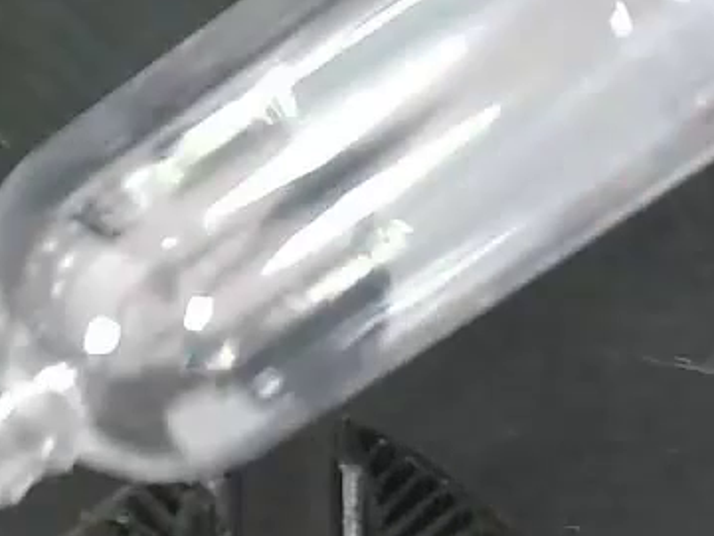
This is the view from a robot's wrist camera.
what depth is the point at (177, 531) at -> The depth is 106 millimeters.
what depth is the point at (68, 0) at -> The depth is 110 millimeters.
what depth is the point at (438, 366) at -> The depth is 136 millimeters.
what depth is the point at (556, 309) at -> The depth is 137 millimeters.
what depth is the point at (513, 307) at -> The depth is 135 millimeters.
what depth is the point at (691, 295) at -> The depth is 140 millimeters.
